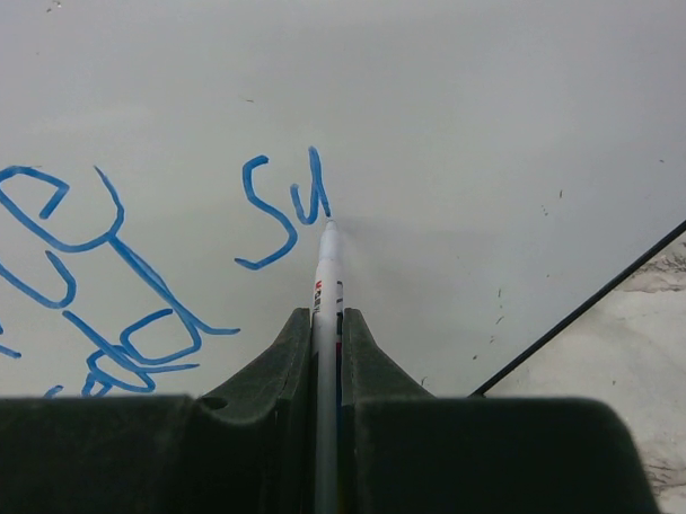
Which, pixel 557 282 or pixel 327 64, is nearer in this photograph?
pixel 327 64

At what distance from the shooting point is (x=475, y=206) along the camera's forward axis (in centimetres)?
20.0

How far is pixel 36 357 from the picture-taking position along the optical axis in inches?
7.58

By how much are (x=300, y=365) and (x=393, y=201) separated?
11.3 centimetres

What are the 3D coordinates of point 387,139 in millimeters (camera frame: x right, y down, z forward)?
(18, -47, 178)

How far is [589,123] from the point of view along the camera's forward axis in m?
0.19

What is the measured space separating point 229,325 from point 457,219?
0.11 metres

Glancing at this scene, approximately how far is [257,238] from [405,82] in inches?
3.37

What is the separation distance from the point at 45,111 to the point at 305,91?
89mm

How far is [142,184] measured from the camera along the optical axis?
0.17 metres

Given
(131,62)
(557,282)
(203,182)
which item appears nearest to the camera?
(131,62)

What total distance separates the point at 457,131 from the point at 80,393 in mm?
206

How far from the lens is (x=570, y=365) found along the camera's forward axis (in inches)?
10.35

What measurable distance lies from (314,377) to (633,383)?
242 mm

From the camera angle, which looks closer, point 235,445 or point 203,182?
point 235,445

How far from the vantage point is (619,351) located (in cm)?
25.6

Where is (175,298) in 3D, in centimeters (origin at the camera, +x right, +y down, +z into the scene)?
(-7.2, 1.8, 19.2)

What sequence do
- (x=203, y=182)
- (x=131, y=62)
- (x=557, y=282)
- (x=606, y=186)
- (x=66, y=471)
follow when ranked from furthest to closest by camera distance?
1. (x=557, y=282)
2. (x=606, y=186)
3. (x=203, y=182)
4. (x=131, y=62)
5. (x=66, y=471)

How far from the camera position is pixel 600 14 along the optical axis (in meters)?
0.17

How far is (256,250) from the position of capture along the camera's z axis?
0.620 ft

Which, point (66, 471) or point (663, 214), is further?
point (663, 214)

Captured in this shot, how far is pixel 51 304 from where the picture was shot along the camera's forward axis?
183mm

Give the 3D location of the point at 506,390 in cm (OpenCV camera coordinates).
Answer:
(10.2, 8.3, 27.3)
